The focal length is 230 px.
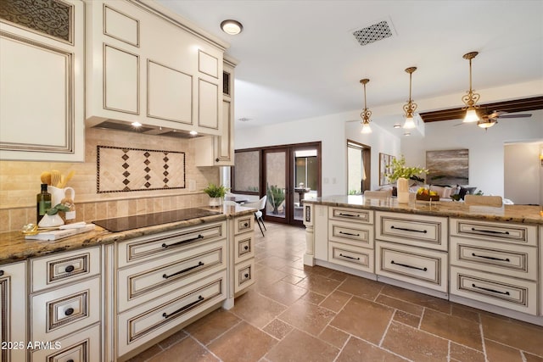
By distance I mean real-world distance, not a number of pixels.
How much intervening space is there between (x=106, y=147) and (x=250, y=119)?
3.89 meters

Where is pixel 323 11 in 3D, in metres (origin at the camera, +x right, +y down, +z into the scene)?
(0.43, -1.40, 1.87)

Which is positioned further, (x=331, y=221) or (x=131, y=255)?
(x=331, y=221)

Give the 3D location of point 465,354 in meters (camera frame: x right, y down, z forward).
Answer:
(1.39, 1.25, 1.63)

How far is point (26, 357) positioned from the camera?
1182 millimetres

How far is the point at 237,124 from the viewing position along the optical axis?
609 cm

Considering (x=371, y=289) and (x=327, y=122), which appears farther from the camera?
(x=327, y=122)

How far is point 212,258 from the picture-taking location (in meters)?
2.04

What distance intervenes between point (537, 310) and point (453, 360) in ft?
3.43

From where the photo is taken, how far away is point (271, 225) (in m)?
5.78

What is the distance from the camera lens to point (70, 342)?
4.30 ft

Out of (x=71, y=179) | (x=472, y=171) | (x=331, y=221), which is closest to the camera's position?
(x=71, y=179)

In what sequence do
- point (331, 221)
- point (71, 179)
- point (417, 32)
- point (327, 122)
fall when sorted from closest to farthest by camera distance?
1. point (71, 179)
2. point (417, 32)
3. point (331, 221)
4. point (327, 122)

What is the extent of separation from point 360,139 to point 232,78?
4.02 meters

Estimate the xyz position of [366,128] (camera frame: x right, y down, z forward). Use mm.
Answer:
(1410, -777, 3352)

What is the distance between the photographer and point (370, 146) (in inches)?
242

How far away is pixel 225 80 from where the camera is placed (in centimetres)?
261

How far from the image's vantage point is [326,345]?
1725 millimetres

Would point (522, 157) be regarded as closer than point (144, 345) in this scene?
No

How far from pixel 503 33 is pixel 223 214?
125 inches

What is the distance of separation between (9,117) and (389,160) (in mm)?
8257

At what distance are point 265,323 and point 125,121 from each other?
200 cm

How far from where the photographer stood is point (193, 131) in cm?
212
